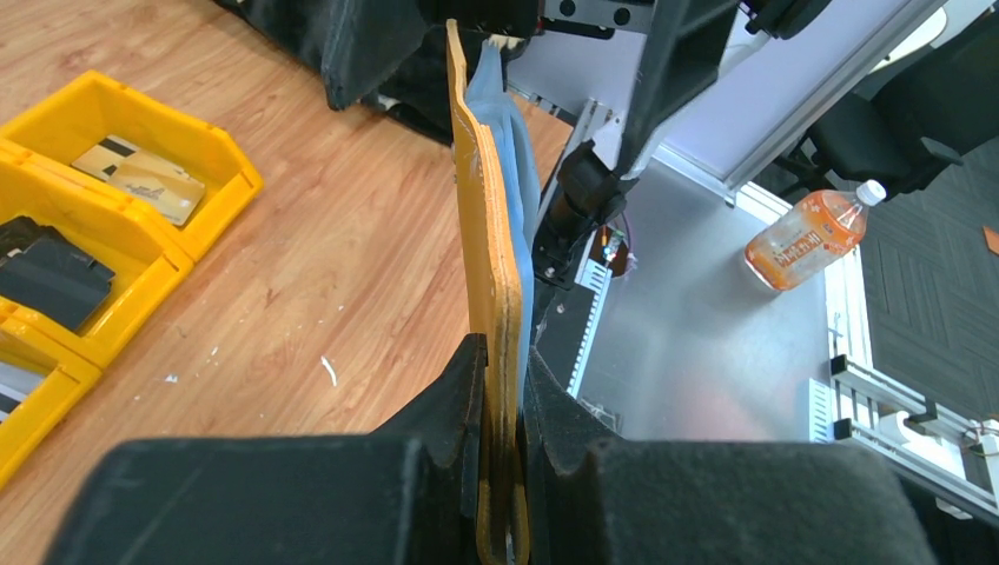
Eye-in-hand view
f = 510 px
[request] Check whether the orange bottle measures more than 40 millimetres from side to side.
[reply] Yes
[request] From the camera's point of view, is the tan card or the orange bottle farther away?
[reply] The orange bottle
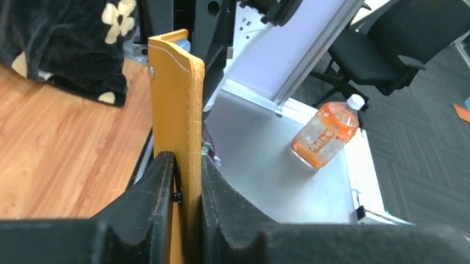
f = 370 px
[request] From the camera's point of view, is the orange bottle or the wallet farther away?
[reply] The orange bottle
